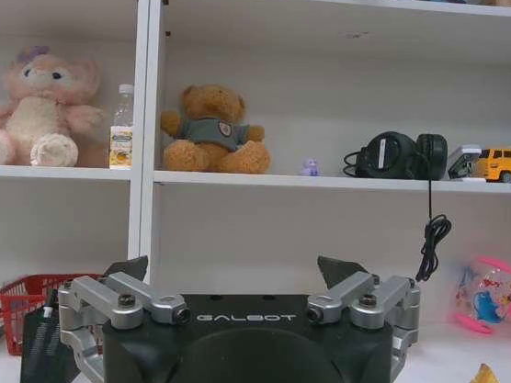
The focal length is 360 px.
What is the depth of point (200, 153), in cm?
66.4
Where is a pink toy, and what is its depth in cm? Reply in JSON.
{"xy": [484, 297], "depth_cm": 82.1}
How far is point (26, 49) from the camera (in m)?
0.766
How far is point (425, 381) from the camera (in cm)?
60.7
